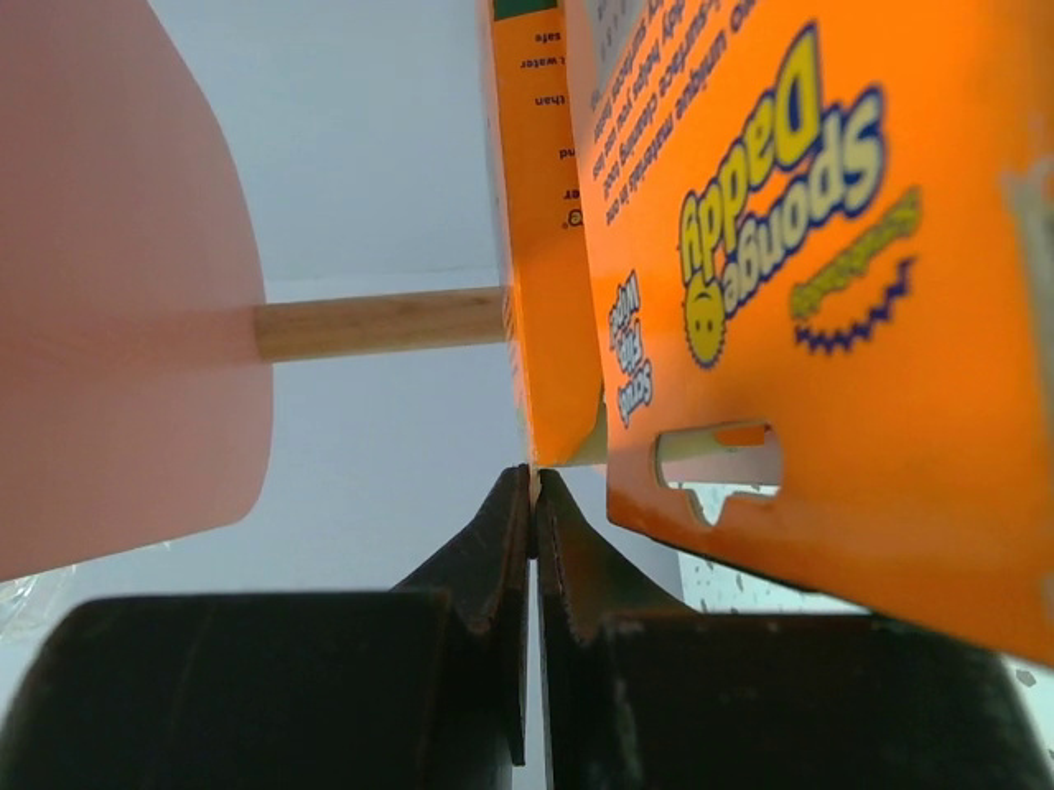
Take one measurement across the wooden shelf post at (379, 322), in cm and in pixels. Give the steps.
Physical size ≈ 2.9 cm
Edge pixels: (378, 295), (382, 352)
Size in pixels = sqrt((382 - 378)^2 + (352 - 295)^2) = 57 px
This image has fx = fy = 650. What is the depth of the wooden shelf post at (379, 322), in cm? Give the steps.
Depth = focal length * physical size / size in pixels = 650 * 2.9 / 57 = 33.1 cm
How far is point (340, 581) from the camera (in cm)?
74.0
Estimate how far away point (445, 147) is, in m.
0.489
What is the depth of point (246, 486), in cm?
27.2
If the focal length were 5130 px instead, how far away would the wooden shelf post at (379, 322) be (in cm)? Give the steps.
Depth = focal length * physical size / size in pixels = 5130 * 2.9 / 57 = 261.0 cm
